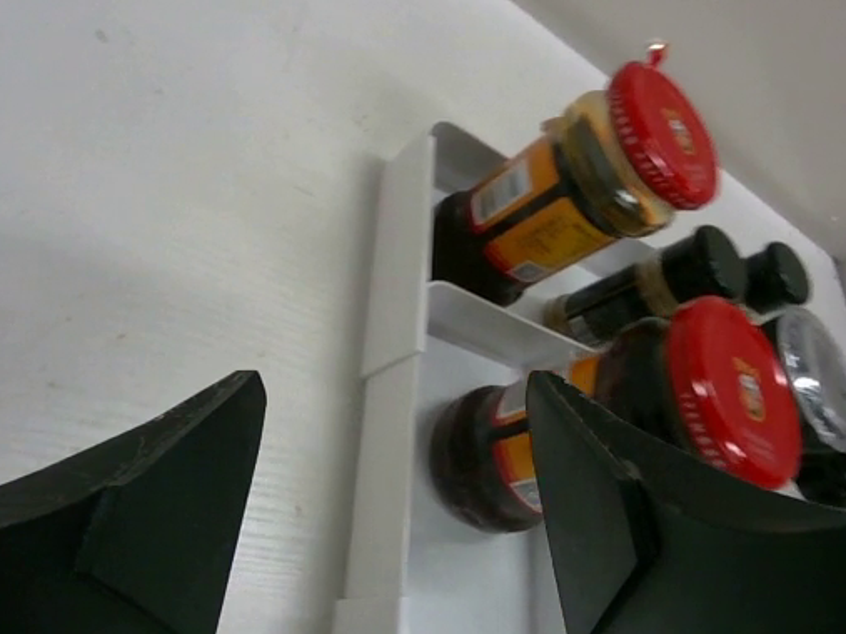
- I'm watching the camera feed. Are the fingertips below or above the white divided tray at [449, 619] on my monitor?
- The fingertips appear above the white divided tray at [449, 619] in the photo.
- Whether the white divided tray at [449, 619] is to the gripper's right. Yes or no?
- yes
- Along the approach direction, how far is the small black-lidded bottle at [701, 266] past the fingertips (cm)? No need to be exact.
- 13 cm in the pointing direction.
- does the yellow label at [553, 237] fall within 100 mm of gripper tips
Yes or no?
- no
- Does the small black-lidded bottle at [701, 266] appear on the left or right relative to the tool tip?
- Looks like right.
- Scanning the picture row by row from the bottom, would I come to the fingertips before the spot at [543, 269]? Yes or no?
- Yes.
